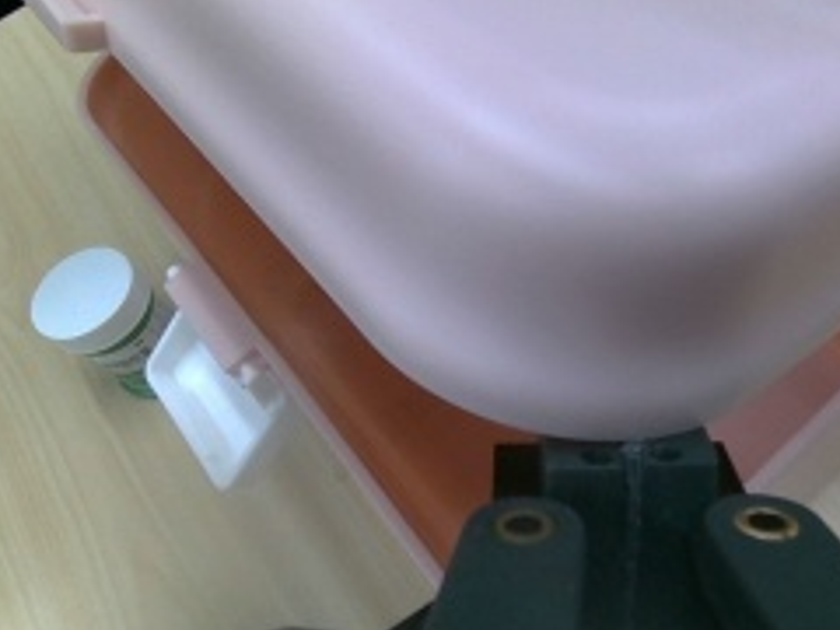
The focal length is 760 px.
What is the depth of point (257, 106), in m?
0.098
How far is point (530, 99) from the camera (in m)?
0.074
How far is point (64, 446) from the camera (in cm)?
31.4
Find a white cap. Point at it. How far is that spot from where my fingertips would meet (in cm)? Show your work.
Where the fingertips would meet: pixel (591, 400), depth ~ 11.2 cm
White cap: pixel (92, 299), depth ~ 27.6 cm
Ahead = object depth - fingertip depth = 27.6 - 11.2 = 16.4 cm
Right of the fingertips ~ -16.8 cm
Down from the fingertips ~ -2.7 cm
Total distance = sqrt(ahead**2 + right**2 + down**2) = sqrt(16.4**2 + (-16.8)**2 + (-2.7)**2) = 23.6 cm
